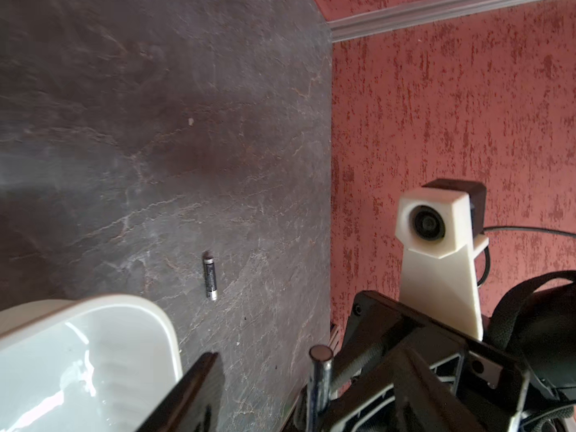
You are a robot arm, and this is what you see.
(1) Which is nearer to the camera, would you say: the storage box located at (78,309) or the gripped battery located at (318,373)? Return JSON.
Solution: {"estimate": "gripped battery"}
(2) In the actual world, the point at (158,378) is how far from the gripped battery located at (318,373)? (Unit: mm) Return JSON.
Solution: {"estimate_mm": 128}
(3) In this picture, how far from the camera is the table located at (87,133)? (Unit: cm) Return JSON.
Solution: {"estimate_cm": 19}
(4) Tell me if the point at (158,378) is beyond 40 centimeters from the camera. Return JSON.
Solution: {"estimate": false}
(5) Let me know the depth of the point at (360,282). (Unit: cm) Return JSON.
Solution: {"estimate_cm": 73}
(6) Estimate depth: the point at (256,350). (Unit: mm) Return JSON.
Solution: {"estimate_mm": 389}
